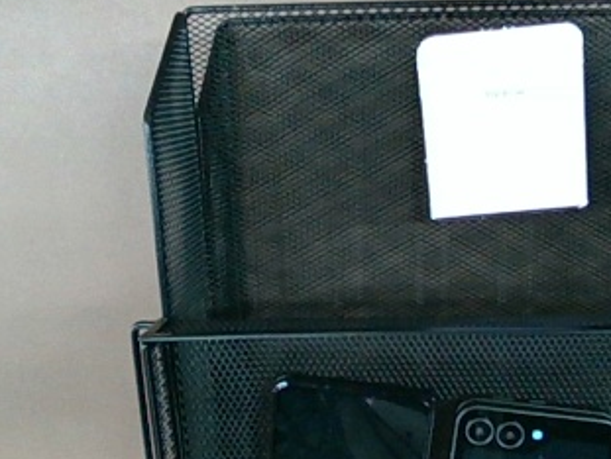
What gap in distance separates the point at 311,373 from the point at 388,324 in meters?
0.054

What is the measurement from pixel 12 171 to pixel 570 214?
328 millimetres

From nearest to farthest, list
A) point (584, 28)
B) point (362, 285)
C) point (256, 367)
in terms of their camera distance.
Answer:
point (256, 367) < point (584, 28) < point (362, 285)

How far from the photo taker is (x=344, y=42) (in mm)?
426

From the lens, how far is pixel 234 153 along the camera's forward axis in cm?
44.5

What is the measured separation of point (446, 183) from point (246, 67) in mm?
146

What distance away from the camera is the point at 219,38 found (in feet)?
1.410

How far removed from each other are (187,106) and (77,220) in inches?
5.31

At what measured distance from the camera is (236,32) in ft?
1.424

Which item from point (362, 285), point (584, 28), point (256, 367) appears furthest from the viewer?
point (362, 285)

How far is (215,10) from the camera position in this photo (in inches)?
16.37

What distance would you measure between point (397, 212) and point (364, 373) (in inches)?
5.21

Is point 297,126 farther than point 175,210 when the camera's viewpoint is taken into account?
Yes

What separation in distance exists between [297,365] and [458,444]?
0.082 m

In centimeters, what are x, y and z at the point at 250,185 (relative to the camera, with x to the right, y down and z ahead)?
(-3.1, -2.5, 44.8)

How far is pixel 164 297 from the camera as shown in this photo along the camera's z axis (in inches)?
13.28

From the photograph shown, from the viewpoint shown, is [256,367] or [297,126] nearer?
[256,367]

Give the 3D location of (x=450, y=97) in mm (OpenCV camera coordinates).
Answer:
(67, -60, 346)

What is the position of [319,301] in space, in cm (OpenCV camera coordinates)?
(0.9, 4.3, 45.4)

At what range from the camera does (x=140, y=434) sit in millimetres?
488

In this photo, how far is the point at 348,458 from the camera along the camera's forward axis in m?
0.331

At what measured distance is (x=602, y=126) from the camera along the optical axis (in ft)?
1.352
